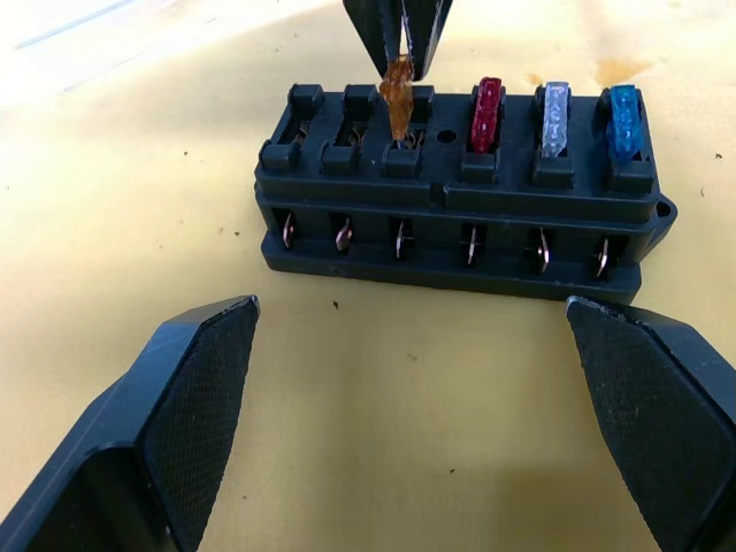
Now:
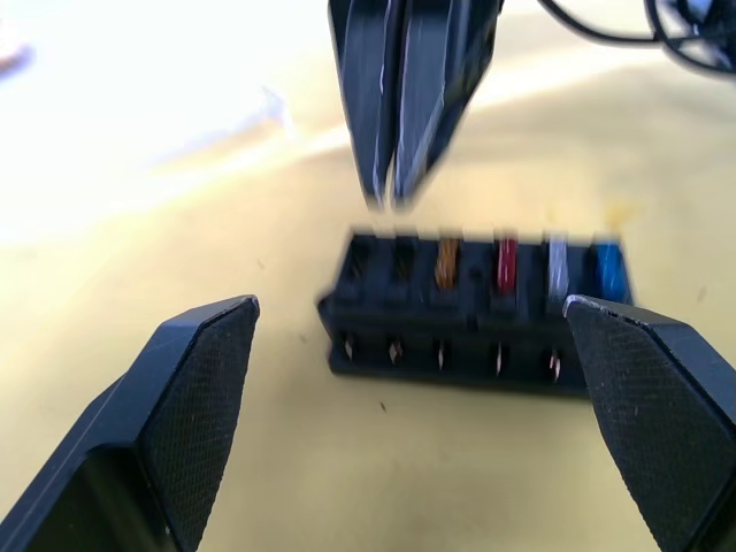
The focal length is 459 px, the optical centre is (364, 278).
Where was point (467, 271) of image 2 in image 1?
[436, 131]
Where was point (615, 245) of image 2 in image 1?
[635, 90]
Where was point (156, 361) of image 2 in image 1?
on the gripper
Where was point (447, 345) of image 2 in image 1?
[408, 227]
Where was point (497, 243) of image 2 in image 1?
[475, 92]
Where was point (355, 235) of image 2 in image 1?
[296, 87]
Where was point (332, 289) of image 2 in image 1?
[263, 154]
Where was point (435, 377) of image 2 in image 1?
[393, 269]
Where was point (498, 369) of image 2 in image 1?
[470, 256]
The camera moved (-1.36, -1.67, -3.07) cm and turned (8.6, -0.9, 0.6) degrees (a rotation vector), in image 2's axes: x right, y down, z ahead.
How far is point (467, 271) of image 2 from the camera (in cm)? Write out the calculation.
Same point in image 1: (436, 131)
Lens distortion: small
With the camera's turn undone = (436, 131) rotated by (-8.6, 0.9, -0.6) degrees = (440, 203)
Parallax in y = 203 - 271 = -68 px
Pixels from centre = 203 - 278 = -75 px
Depth = (focal length * move down - pixels from centre * move ahead) / parallax = (459 * (-1.67) - (-75) * (-3.07)) / (-68) = (-766.53 - 230.25) / (-68) = -996.78 / (-68) = 14.7 cm
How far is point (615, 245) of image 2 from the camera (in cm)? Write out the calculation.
Same point in image 1: (635, 90)
Lens distortion: small
With the camera's turn undone = (635, 90) rotated by (-8.6, 0.9, -0.6) degrees = (630, 162)
Parallax in y = 162 - 245 = -83 px
Pixels from centre = 162 - 278 = -116 px
Depth = (focal length * move down - pixels from centre * move ahead) / parallax = (459 * (-1.67) - (-116) * (-3.07)) / (-83) = (-766.53 - 356.12) / (-83) = -1122.65 / (-83) = 13.5 cm
